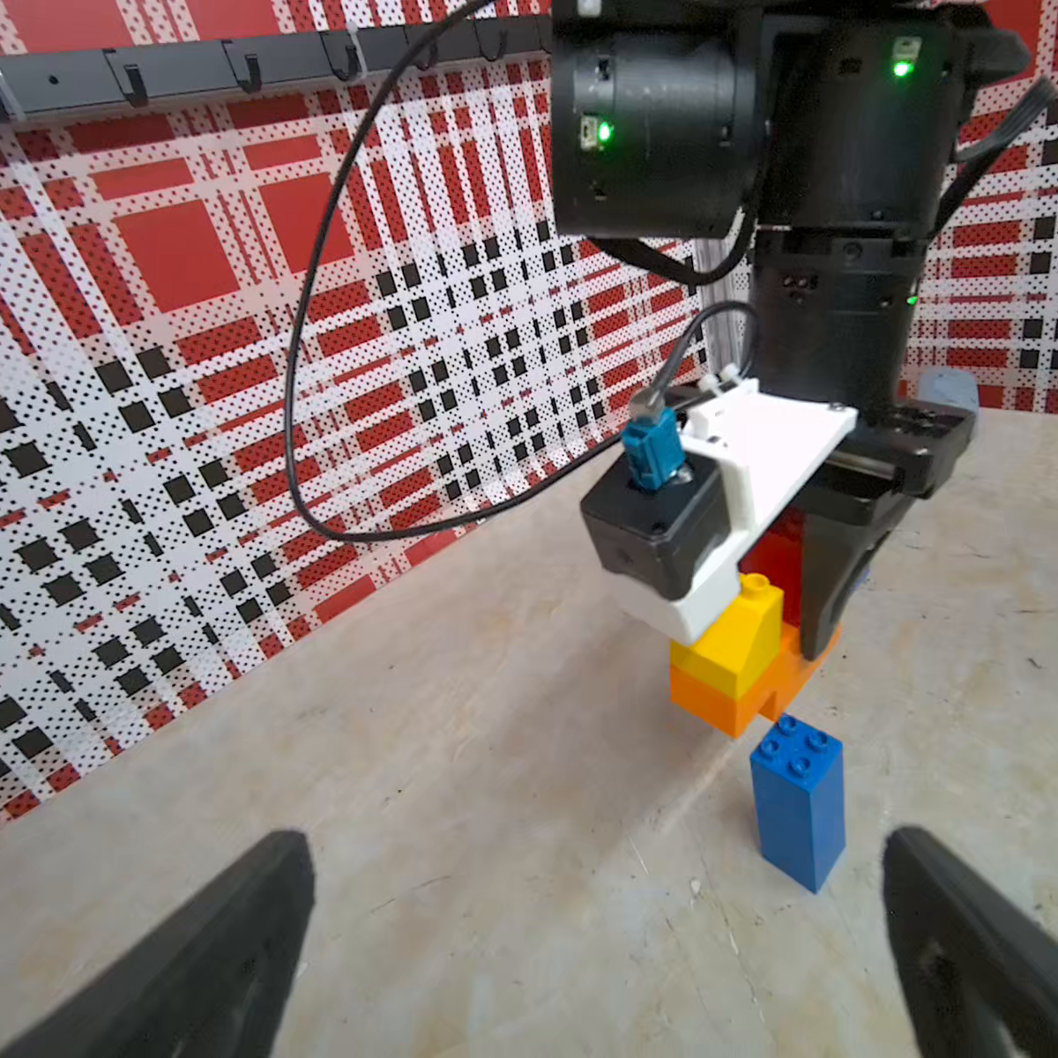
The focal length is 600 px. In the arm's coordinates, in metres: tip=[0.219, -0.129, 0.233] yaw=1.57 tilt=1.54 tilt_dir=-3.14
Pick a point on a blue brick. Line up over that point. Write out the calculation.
Blue brick: pixel (798, 805)
Spot straight below the gripper: below the picture
Error right in the picture ≈ 0.062 m
Error up in the picture ≈ 0.123 m
Picture right, in the arm's axes = (cos(yaw), sin(yaw)) = (cos(1.57), sin(1.57)) = (0.001, 1.000)
Picture up, in the arm's axes = (-sin(yaw), cos(yaw)) = (-1.000, 0.001)
Move = error right · picture right + error up · picture up = 0.062 · (0.001, 1.000) + 0.123 · (-1.000, 0.001) = (-0.123, 0.062) m
New position = tip + move = (0.219, -0.129) + (-0.123, 0.062) = (0.096, -0.067) m
Length of the move = √((-0.123)² + 0.062²) = 0.138 m
Lined up before the move (within 0.02 m)? 0.138 ≥ 0.02, so no
